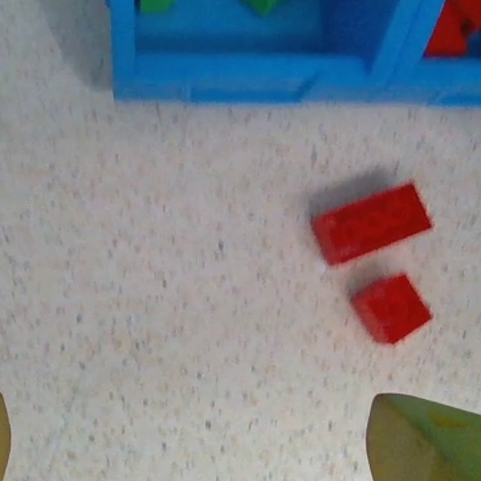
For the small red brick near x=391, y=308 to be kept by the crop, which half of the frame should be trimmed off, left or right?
left

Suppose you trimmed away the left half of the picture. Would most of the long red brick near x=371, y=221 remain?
yes

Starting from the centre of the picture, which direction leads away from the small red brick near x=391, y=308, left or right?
left

